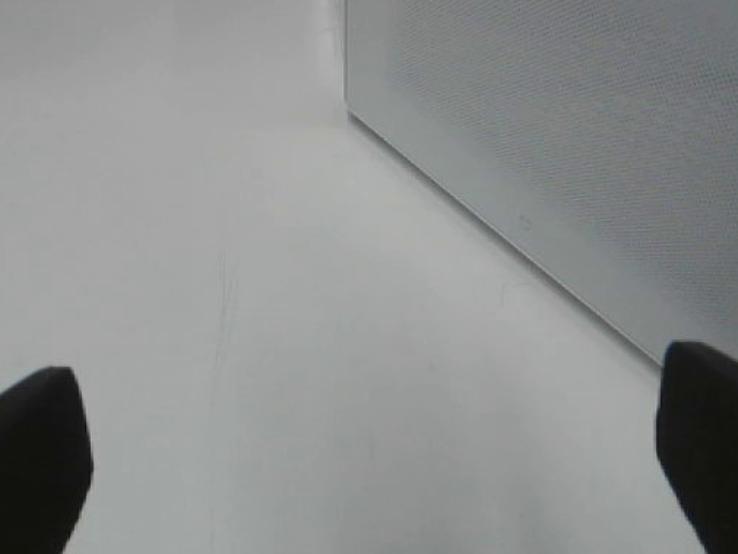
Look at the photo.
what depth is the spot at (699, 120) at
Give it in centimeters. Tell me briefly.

It's 30.7 cm away.

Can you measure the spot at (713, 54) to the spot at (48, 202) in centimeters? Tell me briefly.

I'd say 40.8 cm.

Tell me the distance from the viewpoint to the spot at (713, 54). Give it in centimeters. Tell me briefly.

It's about 28.7 cm away.

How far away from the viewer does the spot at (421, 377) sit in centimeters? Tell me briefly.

I'd estimate 40.8 cm.

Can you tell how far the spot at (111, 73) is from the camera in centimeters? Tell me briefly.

57.3 cm from the camera.

